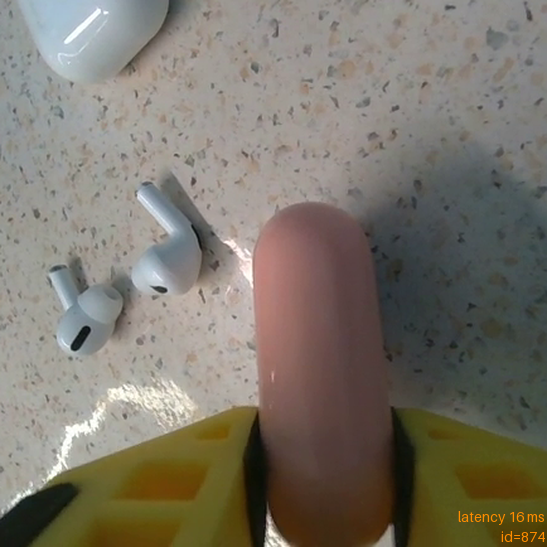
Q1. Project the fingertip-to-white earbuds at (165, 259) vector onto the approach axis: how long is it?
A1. about 4.6cm

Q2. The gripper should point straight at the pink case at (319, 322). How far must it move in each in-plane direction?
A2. left 0.2cm and up 2.8cm

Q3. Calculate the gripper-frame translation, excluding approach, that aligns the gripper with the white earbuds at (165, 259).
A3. left 4.2cm and up 1.3cm

